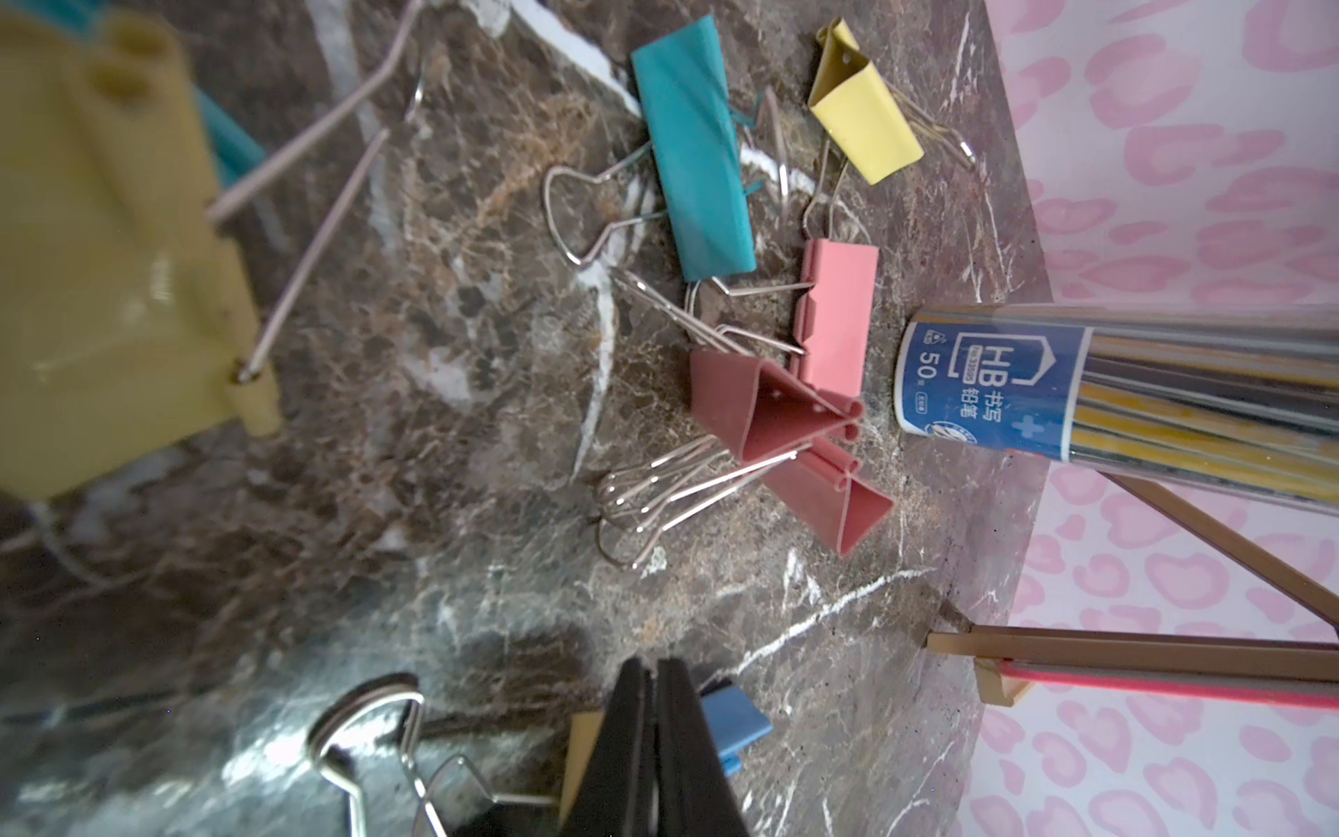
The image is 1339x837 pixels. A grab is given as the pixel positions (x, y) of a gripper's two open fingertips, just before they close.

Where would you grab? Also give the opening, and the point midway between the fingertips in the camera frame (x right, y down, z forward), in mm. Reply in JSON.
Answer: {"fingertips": [[690, 498], [741, 310]], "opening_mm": 44, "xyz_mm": [15, -3, 114]}

